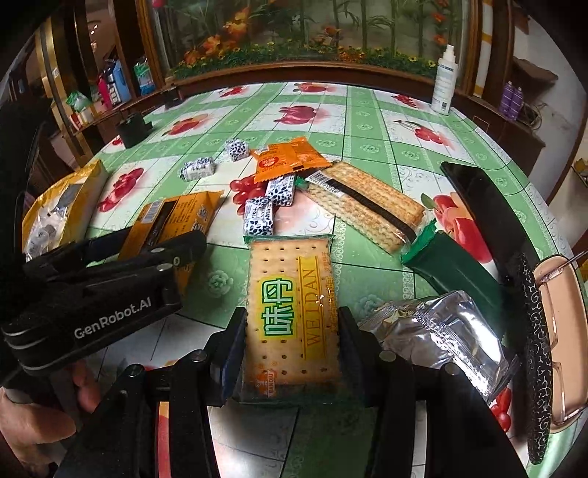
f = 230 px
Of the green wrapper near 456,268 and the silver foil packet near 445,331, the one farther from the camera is the green wrapper.
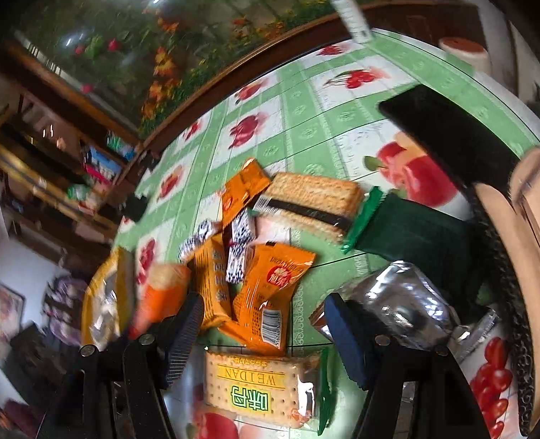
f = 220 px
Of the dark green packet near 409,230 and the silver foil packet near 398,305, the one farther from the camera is the dark green packet.
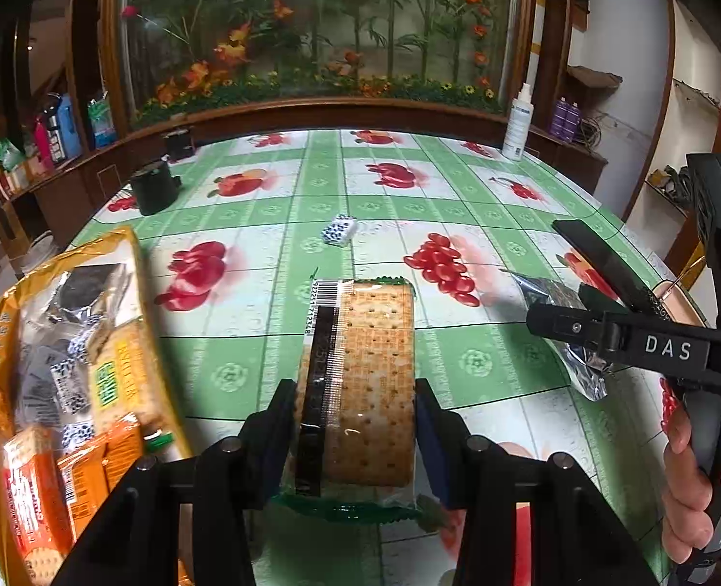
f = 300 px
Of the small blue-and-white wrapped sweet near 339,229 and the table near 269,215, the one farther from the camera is the table.
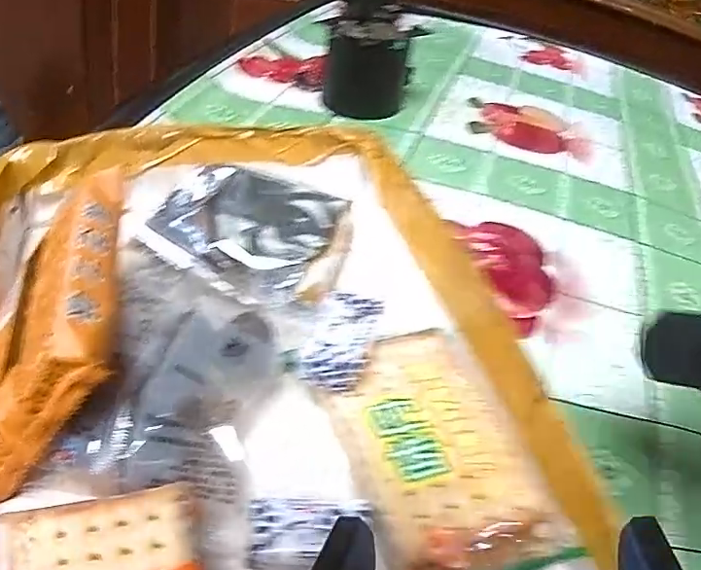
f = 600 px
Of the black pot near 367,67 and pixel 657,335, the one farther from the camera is the black pot near 367,67.
